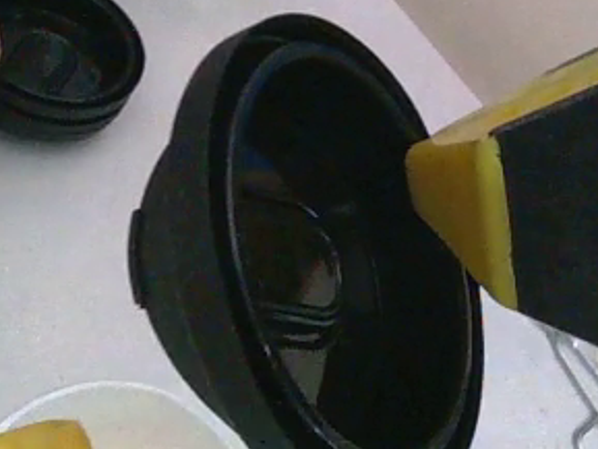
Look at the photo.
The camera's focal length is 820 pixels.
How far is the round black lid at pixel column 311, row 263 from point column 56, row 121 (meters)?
0.250 m
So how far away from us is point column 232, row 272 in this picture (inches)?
4.5 in
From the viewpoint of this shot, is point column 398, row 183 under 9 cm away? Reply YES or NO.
NO
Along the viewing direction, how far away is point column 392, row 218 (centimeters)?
17.9 cm
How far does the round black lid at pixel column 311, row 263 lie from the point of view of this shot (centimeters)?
17.1 cm
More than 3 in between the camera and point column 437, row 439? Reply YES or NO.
YES
